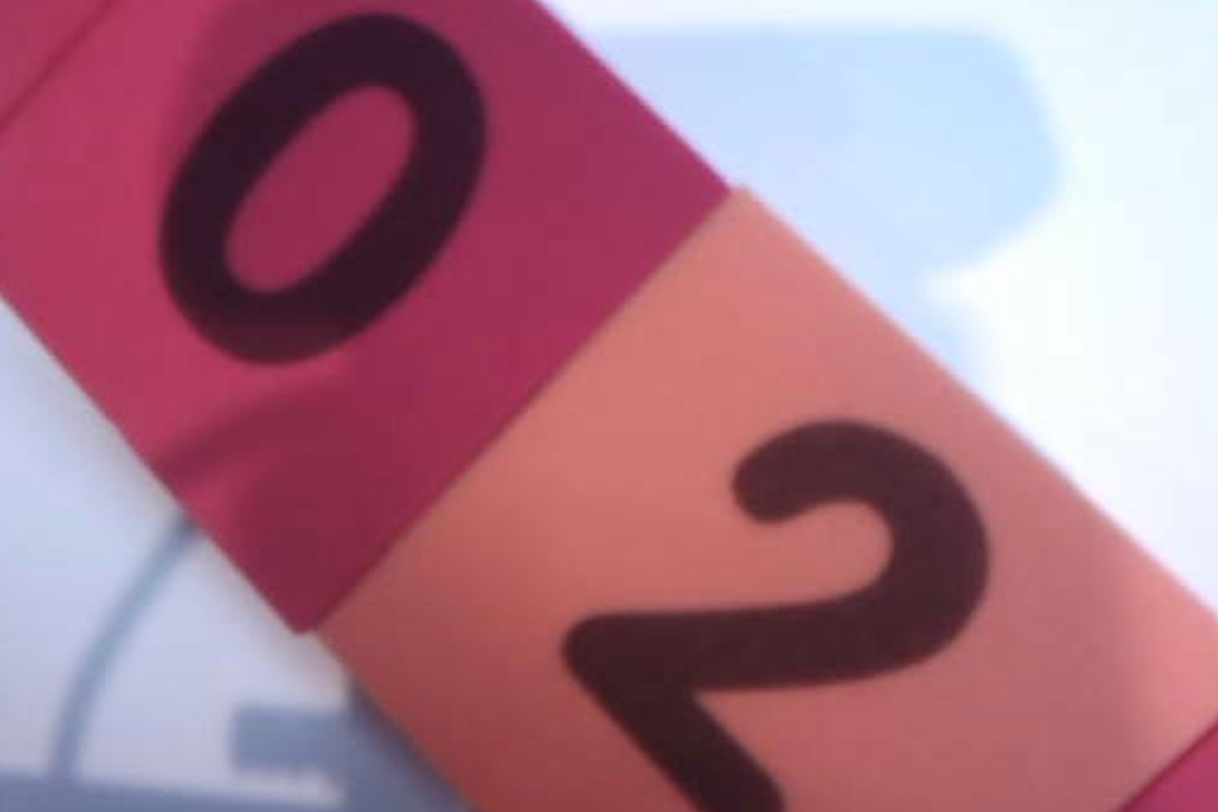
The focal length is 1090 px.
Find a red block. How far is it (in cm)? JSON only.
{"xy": [323, 203], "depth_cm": 8.7}
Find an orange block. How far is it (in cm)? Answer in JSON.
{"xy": [791, 666], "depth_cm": 7.9}
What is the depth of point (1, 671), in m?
0.149
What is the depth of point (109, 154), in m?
0.091
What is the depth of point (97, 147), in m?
0.091
